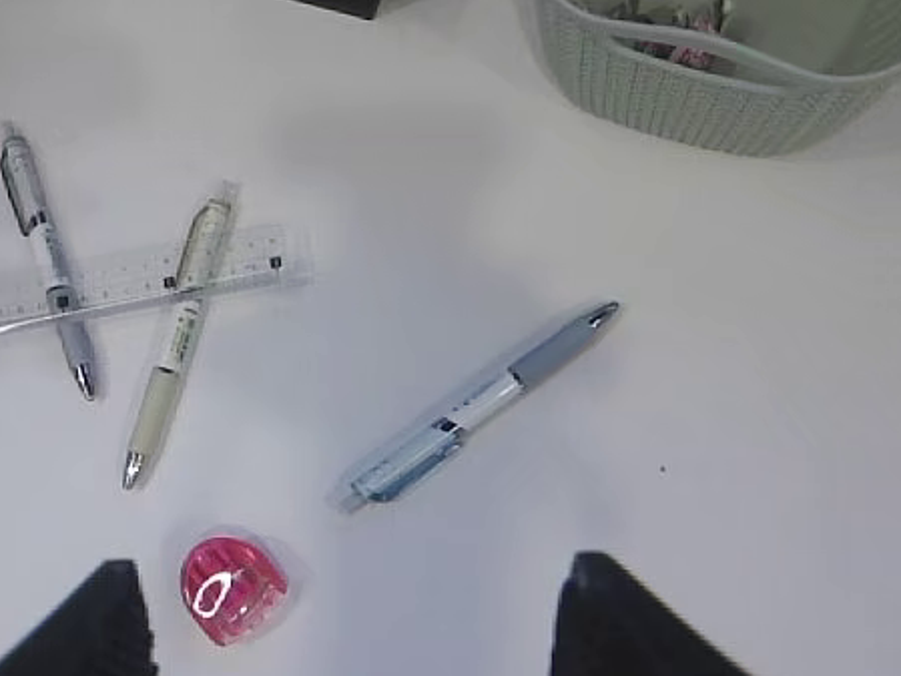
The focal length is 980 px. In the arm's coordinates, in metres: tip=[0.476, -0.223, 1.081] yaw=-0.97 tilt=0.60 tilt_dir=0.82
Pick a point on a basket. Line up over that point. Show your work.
Basket: pixel (839, 9)
Where the gripper would land: (437, 549)
Gap right in the image ≈ 0.184 m
Gap up in the image ≈ 0.238 m
Image right, in the arm's axes = (cos(yaw), sin(yaw)) = (cos(-0.97), sin(-0.97)) = (0.565, -0.825)
Image up, in the arm's axes = (-sin(yaw), cos(yaw)) = (0.825, 0.565)
Move = gap right × image right + gap up × image up = 0.184 × (0.565, -0.825) + 0.238 × (0.825, 0.565) = (0.300, -0.017) m
Goal = tip + move = (0.476, -0.223) + (0.300, -0.017) = (0.776, -0.240) m
Distance to move = √(0.300² + (-0.017)²) = 0.300 m
Lined up to begin with (within 0.02 m)? 0.300 ≥ 0.02, so no
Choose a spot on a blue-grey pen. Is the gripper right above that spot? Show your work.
Blue-grey pen: pixel (438, 444)
Where the gripper would land: (437, 549)
Gap right in the image ≈ 0.001 m
Gap up in the image ≈ 0.043 m
Image right, in the arm's axes = (cos(yaw), sin(yaw)) = (cos(-0.97), sin(-0.97)) = (0.565, -0.825)
Image up, in the arm's axes = (-sin(yaw), cos(yaw)) = (0.825, 0.565)
Move = gap right × image right + gap up × image up = 0.001 × (0.565, -0.825) + 0.043 × (0.825, 0.565) = (0.036, 0.023) m
Goal = tip + move = (0.476, -0.223) + (0.036, 0.023) = (0.512, -0.200) m
Distance to move = √(0.036² + 0.023²) = 0.043 m
Lined up (within 0.02 m)? 0.043 ≥ 0.02, so no
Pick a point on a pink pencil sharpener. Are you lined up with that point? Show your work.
Pink pencil sharpener: pixel (233, 584)
Where the gripper would land: (437, 549)
Gap right in the image ≈ -0.082 m
Gap up in the image ≈ -0.014 m
Image right, in the arm's axes = (cos(yaw), sin(yaw)) = (cos(-0.97), sin(-0.97)) = (0.565, -0.825)
Image up, in the arm's axes = (-sin(yaw), cos(yaw)) = (0.825, 0.565)
Move = gap right × image right + gap up × image up = -0.082 × (0.565, -0.825) + (-0.014) × (0.825, 0.565) = (-0.058, 0.060) m
Goal = tip + move = (0.476, -0.223) + (-0.058, 0.060) = (0.418, -0.163) m
Distance to move = √((-0.058)² + 0.060²) = 0.083 m
Lined up (within 0.02 m)? 0.083 ≥ 0.02, so no
